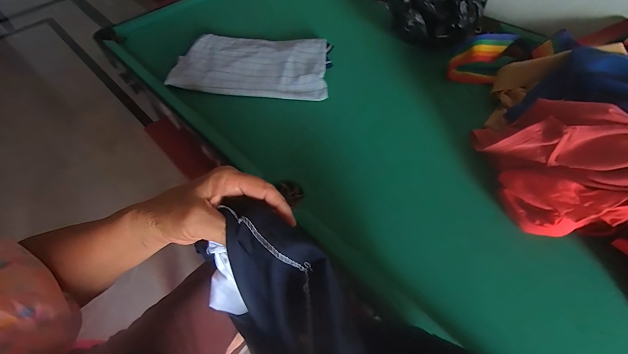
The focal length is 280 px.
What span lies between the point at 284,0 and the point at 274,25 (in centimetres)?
9.0

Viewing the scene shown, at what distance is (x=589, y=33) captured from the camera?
21.56 inches

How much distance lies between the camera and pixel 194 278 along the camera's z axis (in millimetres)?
518

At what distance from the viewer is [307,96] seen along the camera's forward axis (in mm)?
546

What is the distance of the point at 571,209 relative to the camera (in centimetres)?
33.5

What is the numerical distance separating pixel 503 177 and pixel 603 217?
10.9 centimetres

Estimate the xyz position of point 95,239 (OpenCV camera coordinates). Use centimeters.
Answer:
(-20.5, 5.8, 26.4)

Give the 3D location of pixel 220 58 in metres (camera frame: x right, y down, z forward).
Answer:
(-0.194, -0.245, 0.583)

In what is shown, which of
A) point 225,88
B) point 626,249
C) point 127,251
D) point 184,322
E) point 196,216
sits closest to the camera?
point 196,216

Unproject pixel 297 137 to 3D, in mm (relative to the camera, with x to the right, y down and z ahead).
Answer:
(-32, -78, 551)

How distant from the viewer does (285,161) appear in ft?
1.82

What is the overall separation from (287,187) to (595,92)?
1.544ft

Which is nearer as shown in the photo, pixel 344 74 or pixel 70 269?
pixel 70 269

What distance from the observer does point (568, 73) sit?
0.42 m

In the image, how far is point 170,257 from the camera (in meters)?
1.11

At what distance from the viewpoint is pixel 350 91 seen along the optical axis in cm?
56.2

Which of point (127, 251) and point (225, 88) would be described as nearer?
point (127, 251)

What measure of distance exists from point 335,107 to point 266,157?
16.7 centimetres

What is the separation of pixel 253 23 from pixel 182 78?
0.56 meters

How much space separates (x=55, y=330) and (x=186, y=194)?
0.18 metres

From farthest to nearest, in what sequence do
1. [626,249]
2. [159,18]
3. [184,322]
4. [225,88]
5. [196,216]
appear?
1. [159,18]
2. [225,88]
3. [184,322]
4. [626,249]
5. [196,216]

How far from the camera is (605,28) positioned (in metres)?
0.53

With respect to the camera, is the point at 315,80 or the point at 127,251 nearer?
the point at 127,251
